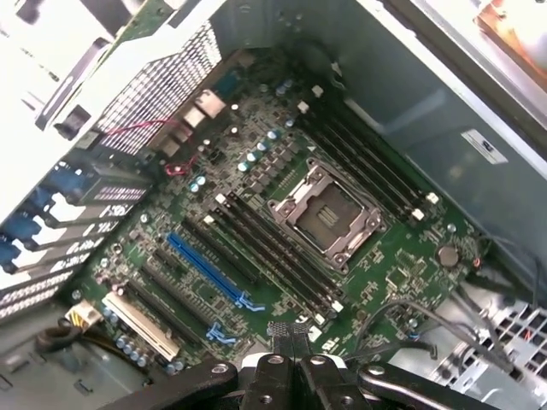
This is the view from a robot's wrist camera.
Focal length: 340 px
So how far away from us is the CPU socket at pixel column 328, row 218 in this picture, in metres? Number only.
0.333
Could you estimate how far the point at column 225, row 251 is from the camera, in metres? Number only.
0.330
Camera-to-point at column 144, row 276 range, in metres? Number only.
0.328
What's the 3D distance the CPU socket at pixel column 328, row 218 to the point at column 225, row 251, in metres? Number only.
0.107
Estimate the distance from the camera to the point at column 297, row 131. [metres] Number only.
0.333
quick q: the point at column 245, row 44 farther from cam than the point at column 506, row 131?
Yes.
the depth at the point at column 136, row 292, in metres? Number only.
0.324
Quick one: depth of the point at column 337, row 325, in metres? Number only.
0.337
